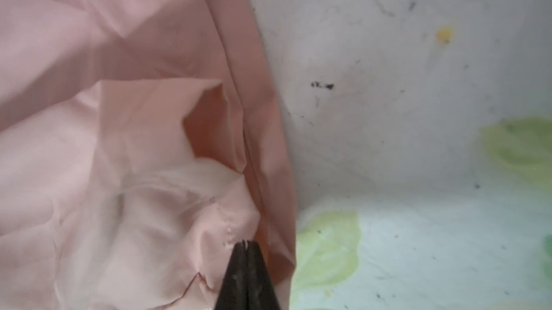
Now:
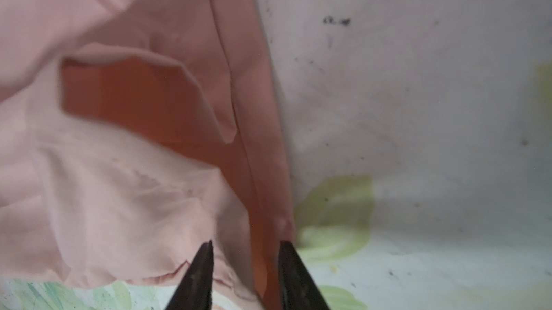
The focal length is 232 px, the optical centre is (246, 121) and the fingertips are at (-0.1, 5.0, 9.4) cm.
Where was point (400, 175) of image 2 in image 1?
[380, 211]
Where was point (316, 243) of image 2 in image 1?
[311, 270]
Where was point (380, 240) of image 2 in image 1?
[367, 267]
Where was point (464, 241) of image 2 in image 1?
[437, 267]
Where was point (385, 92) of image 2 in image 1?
[365, 143]
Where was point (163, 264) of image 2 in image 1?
[175, 288]
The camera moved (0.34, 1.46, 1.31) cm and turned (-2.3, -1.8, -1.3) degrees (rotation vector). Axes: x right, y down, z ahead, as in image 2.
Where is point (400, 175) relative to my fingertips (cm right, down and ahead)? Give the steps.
Same point in image 1: (380, 211)
Lens distortion: small, but non-square pixels can throw off triangulation
Estimated depth ≈ 8.3 cm
Right of the camera = (x - centre x) · depth / focal length = (400 - 246) · 8.3 / 232 = 5.5 cm
Down from the camera = (y - centre y) · depth / focal length = (175 - 121) · 8.3 / 232 = 1.9 cm
Offset = (right, down, depth) - fingertips = (5.5, 1.9, 8.3) - (-0.1, 5.0, 9.4) = (5.6, -3.1, -1.1) cm
Between the fingers? no
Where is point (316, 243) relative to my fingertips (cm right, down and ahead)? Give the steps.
Same point in image 1: (311, 270)
Lens distortion: small, but non-square pixels can throw off triangulation
Estimated depth ≈ 10.7 cm
Right of the camera ≈ 3.2 cm
Down from the camera ≈ 5.2 cm
Offset = (right, down, depth) - fingertips = (3.2, 5.2, 10.7) - (-0.1, 5.0, 9.4) = (3.3, 0.2, 1.3) cm
Between the fingers? maybe
